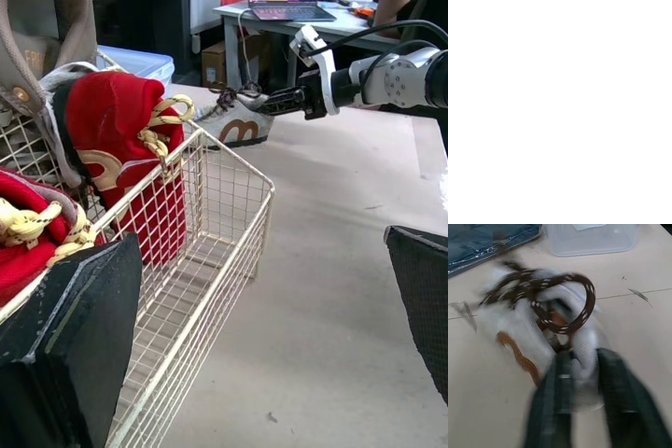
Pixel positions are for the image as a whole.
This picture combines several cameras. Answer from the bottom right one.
Work out which of the point at (566,245) and the point at (476,359) is closer to the camera. The point at (476,359) is closer to the camera.
How much farther into the scene does the point at (472,349) lie than the point at (655,415)? A rough figure will do. Roughly 4 inches farther from the camera.
What is the distance between the camera and the point at (607,413)? A rough figure will do. 3 inches from the camera.
What's the distance to the point at (638,304) from the camera position? A rough figure will do. That's 7 inches.
Estimate depth: the point at (601,235). A rough figure will do. Its depth is about 9 inches.
